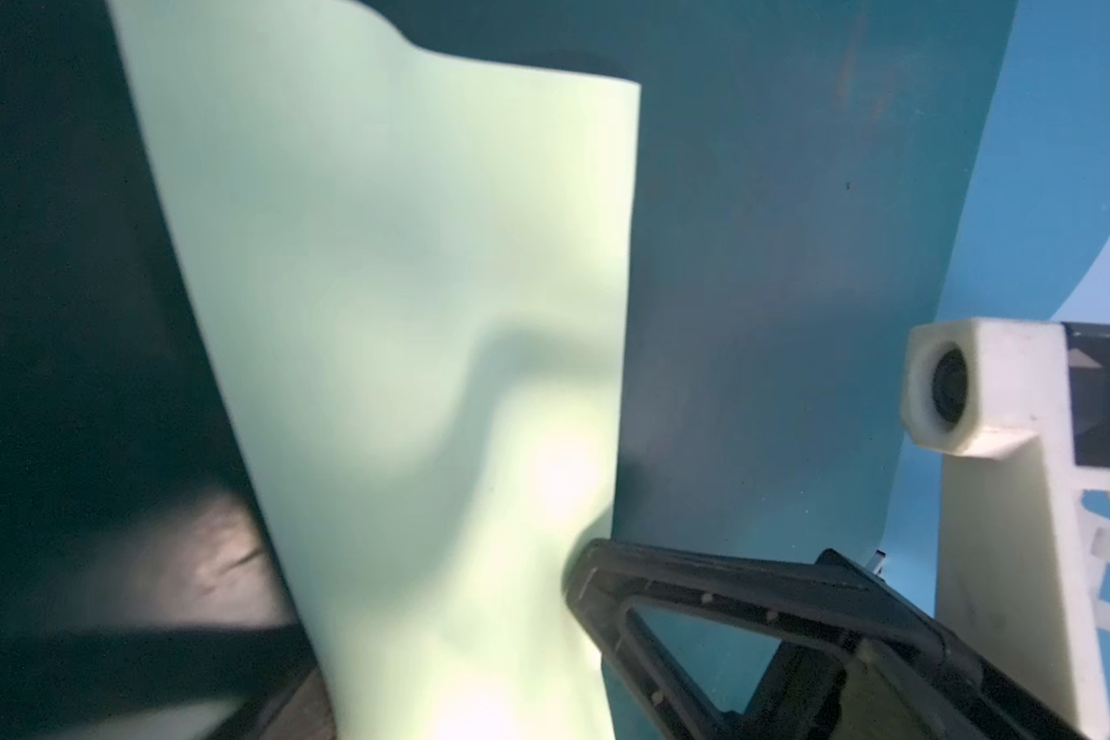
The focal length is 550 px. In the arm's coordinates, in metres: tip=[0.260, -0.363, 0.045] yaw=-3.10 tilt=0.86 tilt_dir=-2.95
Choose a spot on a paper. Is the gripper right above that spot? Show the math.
Paper: pixel (398, 193)
Where the gripper would land: (467, 558)
Gap right in the image ≈ -0.007 m
Gap up in the image ≈ 0.069 m
Image right, in the arm's axes = (cos(yaw), sin(yaw)) = (cos(-3.10), sin(-3.10)) = (-0.999, -0.042)
Image up, in the arm's axes = (-sin(yaw), cos(yaw)) = (0.042, -0.999)
Move = gap right × image right + gap up × image up = -0.007 × (-0.999, -0.042) + 0.069 × (0.042, -0.999) = (0.010, -0.069) m
Goal = tip + move = (0.260, -0.363) + (0.010, -0.069) = (0.270, -0.432) m
Distance to move = √(0.010² + (-0.069)²) = 0.070 m
Lined up (within 0.02 m)? 0.070 ≥ 0.02, so no
